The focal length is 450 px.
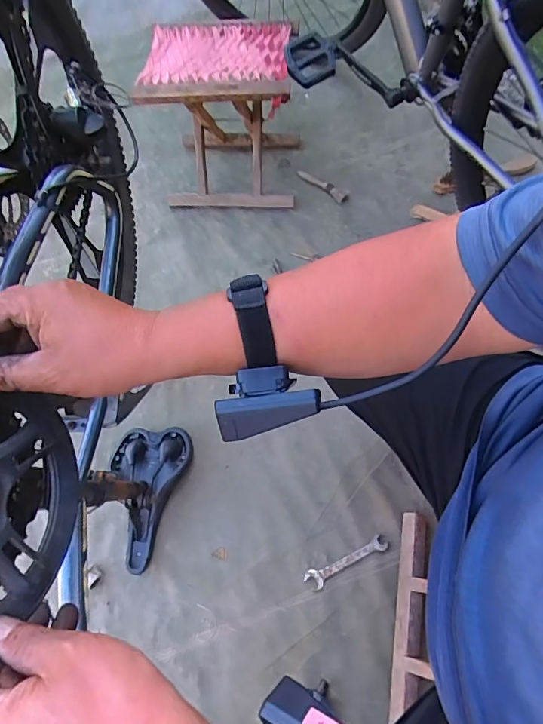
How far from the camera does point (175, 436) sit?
0.855 m

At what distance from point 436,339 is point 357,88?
4.358 ft

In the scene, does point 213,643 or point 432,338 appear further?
point 213,643

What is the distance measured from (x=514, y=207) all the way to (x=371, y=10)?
1.054 m

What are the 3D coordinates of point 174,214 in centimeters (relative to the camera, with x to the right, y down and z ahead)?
(-24.4, -37.1, 113.1)

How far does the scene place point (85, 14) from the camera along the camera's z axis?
1418mm

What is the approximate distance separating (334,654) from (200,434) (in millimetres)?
427

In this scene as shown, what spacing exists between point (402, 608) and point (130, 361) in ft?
2.085

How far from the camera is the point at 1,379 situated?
29.2 cm

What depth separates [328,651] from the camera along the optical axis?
2.283 ft

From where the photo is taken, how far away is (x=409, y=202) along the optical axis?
106.1 cm

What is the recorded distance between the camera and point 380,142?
3.799 ft

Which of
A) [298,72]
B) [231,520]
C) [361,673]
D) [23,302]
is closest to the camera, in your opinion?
[23,302]

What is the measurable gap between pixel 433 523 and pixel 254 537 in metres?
0.302

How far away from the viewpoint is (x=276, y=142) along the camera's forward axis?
3.999ft

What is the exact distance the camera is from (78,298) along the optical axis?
11.37 inches

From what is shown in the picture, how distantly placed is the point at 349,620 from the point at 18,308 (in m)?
0.680

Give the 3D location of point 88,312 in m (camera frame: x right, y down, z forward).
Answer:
(-0.116, -0.031, 0.284)

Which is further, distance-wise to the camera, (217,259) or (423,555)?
(217,259)

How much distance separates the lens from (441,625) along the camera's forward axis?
341 mm

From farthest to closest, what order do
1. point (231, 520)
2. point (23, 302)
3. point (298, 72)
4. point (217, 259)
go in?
point (217, 259)
point (298, 72)
point (231, 520)
point (23, 302)

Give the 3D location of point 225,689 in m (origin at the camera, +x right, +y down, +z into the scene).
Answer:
(-0.071, 0.502, 0.690)

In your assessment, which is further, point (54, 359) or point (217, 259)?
point (217, 259)
